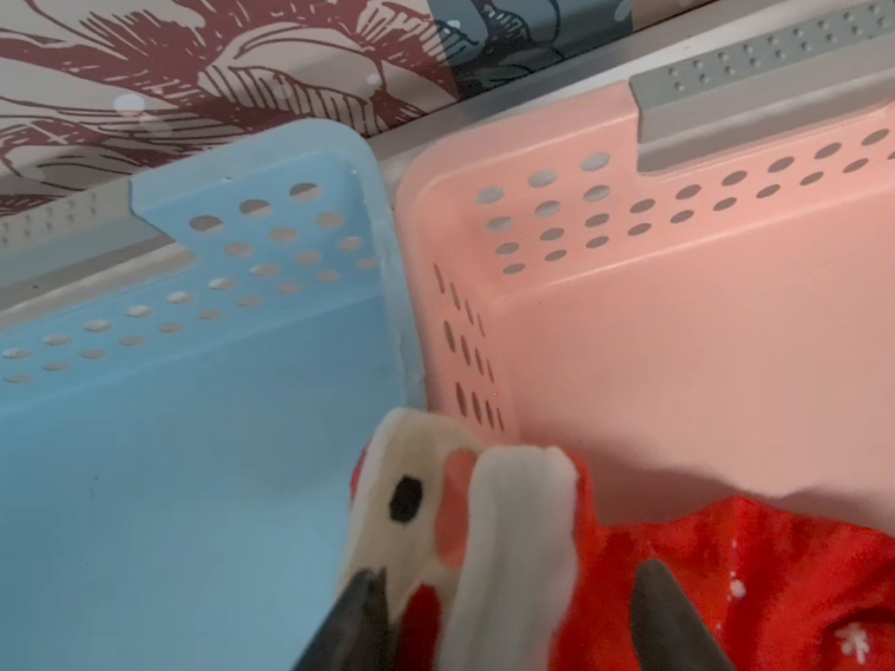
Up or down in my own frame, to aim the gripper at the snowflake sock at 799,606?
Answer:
Down
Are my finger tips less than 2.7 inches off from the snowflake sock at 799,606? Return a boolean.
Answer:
False
